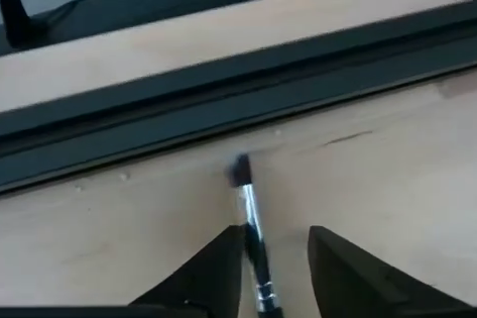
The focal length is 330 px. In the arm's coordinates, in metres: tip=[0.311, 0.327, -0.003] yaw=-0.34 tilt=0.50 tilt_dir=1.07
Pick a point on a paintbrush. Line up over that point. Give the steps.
Paintbrush: pixel (254, 227)
Going straight down, the gripper lands at: (278, 241)
Gap right in the picture: about -0.008 m
Gap up in the picture: about 0.005 m
Picture right, in the arm's axes = (cos(yaw), sin(yaw)) = (cos(-0.34), sin(-0.34)) = (0.943, -0.333)
Picture up, in the arm's axes = (-sin(yaw), cos(yaw)) = (0.333, 0.943)
Move = gap right * picture right + gap up * picture up = -0.008 * (0.943, -0.333) + 0.005 * (0.333, 0.943) = (-0.006, 0.007) m
Target = tip + move = (0.311, 0.327) + (-0.006, 0.007) = (0.305, 0.334) m
Length of the move = sqrt((-0.006)^2 + 0.007^2) = 0.009 m
Lined up already (within 0.02 m)? 0.009 < 0.02, so yes
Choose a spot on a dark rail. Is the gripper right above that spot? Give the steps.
Dark rail: pixel (227, 96)
Going straight down, the gripper lands at: (278, 241)
Gap right in the picture: about -0.018 m
Gap up in the picture: about 0.044 m
Picture right, in the arm's axes = (cos(yaw), sin(yaw)) = (cos(-0.34), sin(-0.34)) = (0.943, -0.333)
Picture up, in the arm's axes = (-sin(yaw), cos(yaw)) = (0.333, 0.943)
Move = gap right * picture right + gap up * picture up = -0.018 * (0.943, -0.333) + 0.044 * (0.333, 0.943) = (-0.002, 0.047) m
Target = tip + move = (0.311, 0.327) + (-0.002, 0.047) = (0.309, 0.374) m
Length of the move = sqrt((-0.002)^2 + 0.047^2) = 0.047 m
Lined up (within 0.02 m)? 0.047 >= 0.02, so no
